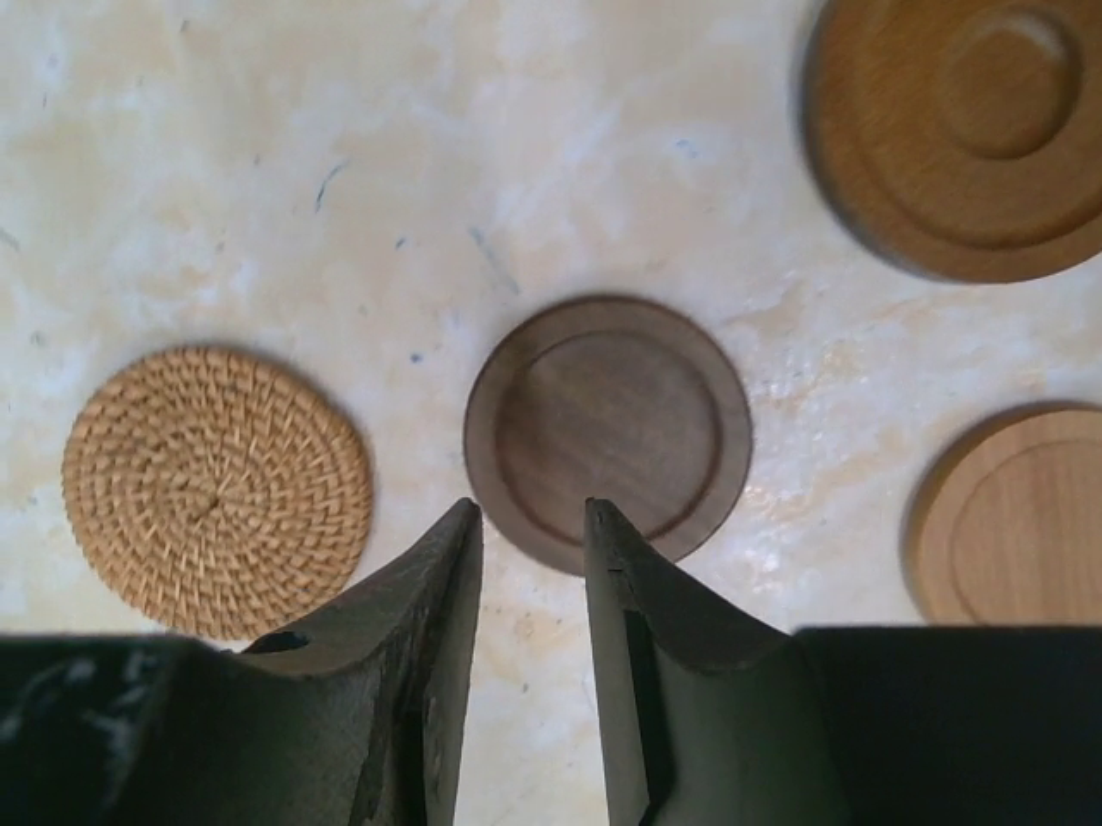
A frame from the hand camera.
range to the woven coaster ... 217 mm
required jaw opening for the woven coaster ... 100 mm
